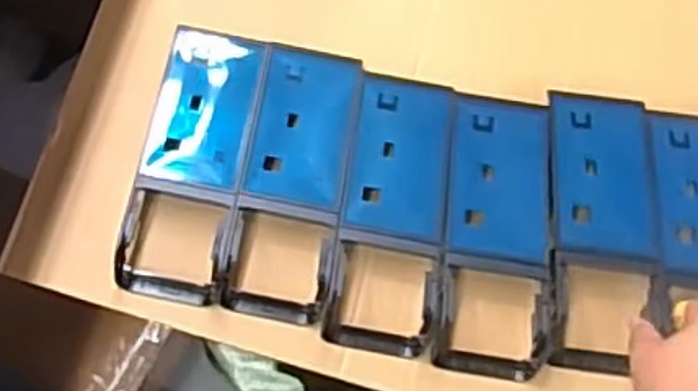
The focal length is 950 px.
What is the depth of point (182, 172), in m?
0.70
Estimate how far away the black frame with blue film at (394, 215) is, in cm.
72.2
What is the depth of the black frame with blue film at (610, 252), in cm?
71.9
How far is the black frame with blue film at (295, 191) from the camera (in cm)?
72.0
